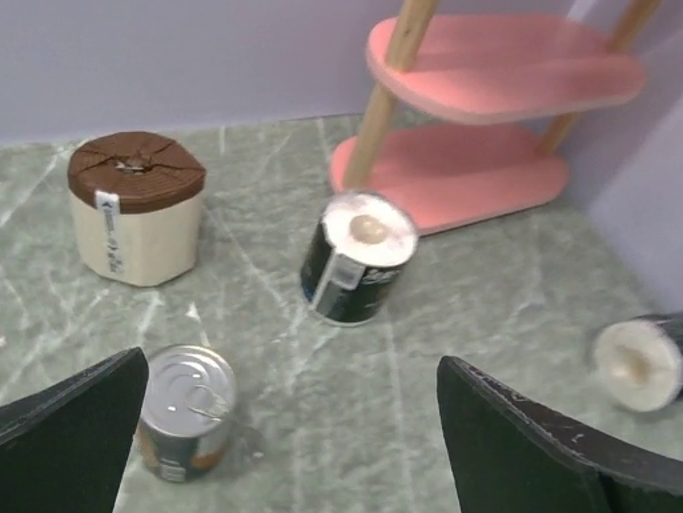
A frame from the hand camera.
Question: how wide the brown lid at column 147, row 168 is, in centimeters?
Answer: Around 12.0 cm, I'd say.

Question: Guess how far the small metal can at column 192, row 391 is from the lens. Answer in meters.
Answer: It's roughly 0.373 m from the lens.

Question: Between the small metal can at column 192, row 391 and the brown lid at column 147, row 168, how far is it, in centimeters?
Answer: 22.4 cm or so.

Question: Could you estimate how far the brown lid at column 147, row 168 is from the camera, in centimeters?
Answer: That's 47.8 cm.

